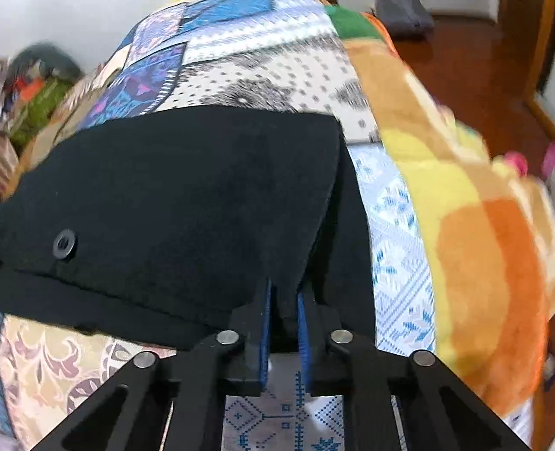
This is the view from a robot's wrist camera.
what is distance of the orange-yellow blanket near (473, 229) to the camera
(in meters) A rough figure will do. 0.13 m from the camera.
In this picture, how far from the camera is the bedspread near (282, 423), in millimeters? Somewhere near 103 mm.
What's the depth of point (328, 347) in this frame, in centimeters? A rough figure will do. 8 cm from the camera.
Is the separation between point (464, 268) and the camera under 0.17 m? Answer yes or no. yes
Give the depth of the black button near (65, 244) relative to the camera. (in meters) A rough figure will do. The depth is 0.14 m.
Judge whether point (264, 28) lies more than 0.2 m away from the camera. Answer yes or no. yes
